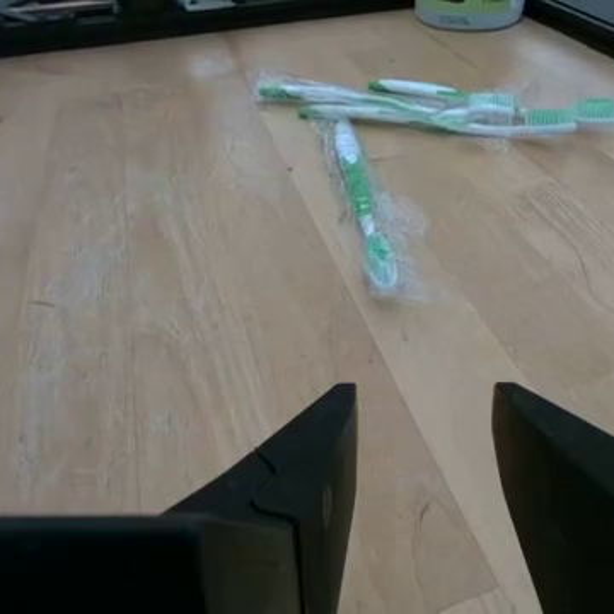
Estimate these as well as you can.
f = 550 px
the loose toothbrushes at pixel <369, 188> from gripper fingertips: 212 mm.
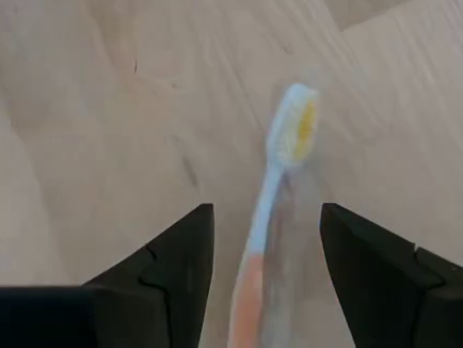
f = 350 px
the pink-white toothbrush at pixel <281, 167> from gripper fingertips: 31 mm.
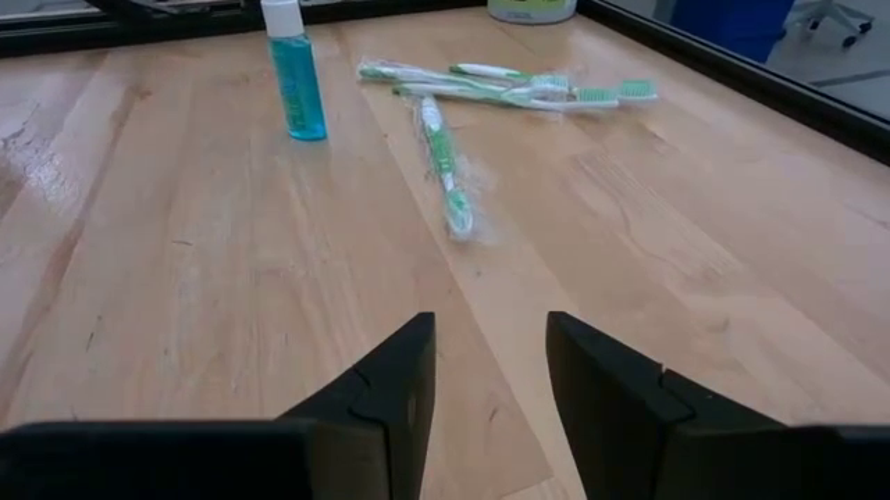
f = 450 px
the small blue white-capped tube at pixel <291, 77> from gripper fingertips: 258 mm.
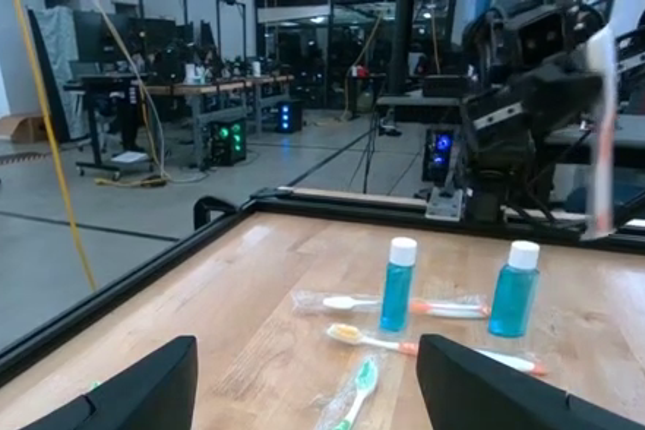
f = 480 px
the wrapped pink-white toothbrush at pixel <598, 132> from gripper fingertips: 437 mm.
